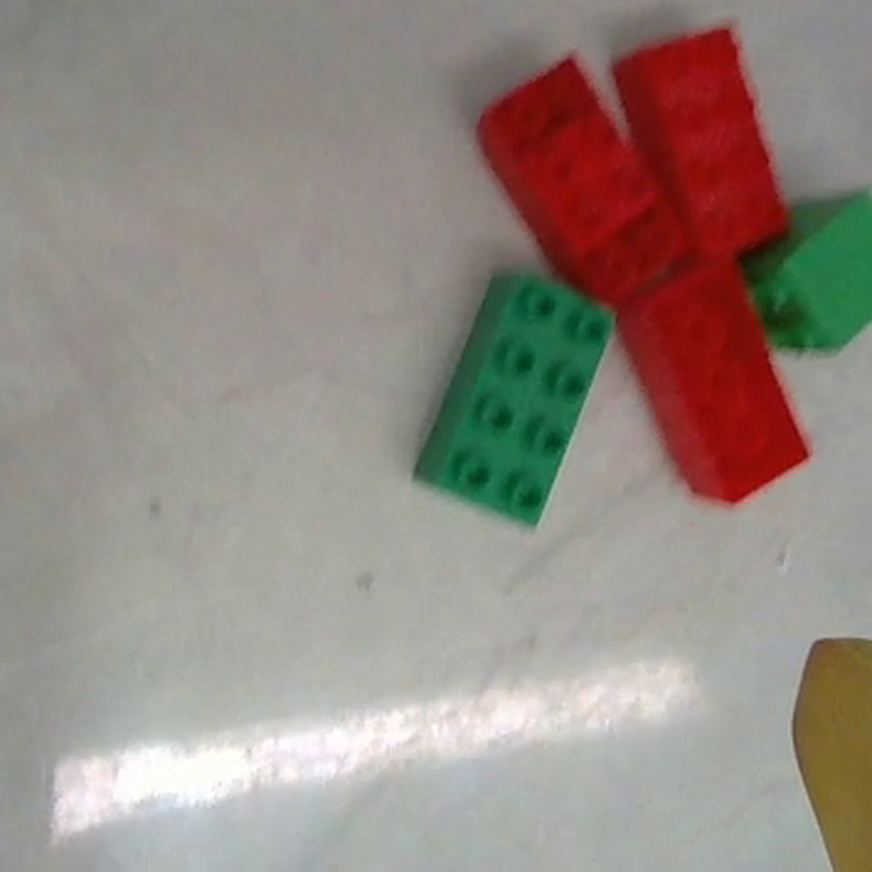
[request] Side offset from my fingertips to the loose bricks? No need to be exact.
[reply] 9 cm right
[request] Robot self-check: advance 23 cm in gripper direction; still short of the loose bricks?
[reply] nope
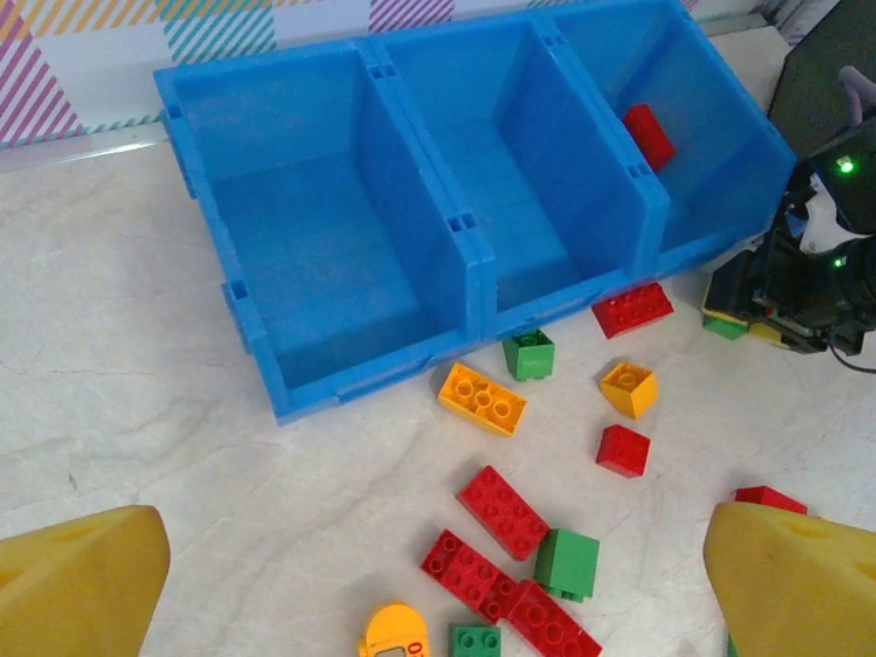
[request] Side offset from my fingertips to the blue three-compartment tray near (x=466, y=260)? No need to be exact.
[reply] 2 cm right
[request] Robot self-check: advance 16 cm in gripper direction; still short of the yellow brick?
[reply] yep
